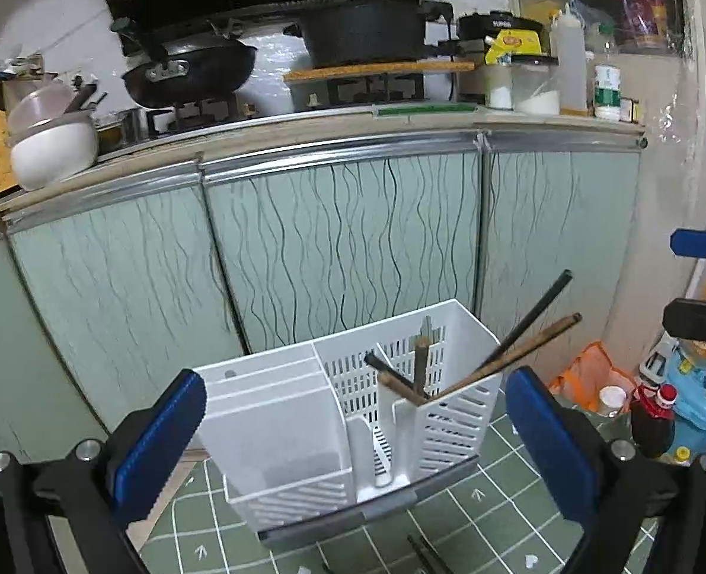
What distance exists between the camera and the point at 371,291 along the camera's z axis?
645mm

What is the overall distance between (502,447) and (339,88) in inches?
30.76

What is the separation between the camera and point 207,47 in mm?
561

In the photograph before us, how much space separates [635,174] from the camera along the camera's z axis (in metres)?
0.605

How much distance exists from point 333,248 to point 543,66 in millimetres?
535

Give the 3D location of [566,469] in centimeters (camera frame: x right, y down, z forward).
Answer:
(5.0, 4.4, 6.7)

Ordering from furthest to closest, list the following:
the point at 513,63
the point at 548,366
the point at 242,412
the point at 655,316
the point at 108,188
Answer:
1. the point at 548,366
2. the point at 655,316
3. the point at 513,63
4. the point at 108,188
5. the point at 242,412

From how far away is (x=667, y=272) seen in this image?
1.922 ft

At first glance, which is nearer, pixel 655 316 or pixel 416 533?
pixel 416 533

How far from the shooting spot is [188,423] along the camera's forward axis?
95 millimetres

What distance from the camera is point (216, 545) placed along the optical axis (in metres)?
0.287

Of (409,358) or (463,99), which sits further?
(463,99)

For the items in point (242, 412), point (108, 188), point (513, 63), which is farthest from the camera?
point (513, 63)

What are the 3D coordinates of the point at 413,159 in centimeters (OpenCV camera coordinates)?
(9.5, -19.8, 54.0)

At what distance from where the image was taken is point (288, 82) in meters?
0.617

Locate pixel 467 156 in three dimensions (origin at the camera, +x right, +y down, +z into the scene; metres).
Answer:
(0.188, -0.212, 0.548)

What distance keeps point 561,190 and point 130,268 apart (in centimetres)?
79.2

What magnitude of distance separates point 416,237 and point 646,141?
1.930 feet

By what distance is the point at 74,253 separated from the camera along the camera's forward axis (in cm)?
51.2

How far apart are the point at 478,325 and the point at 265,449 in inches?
7.77

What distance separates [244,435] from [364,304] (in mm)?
435

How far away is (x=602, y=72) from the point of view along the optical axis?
54.0cm
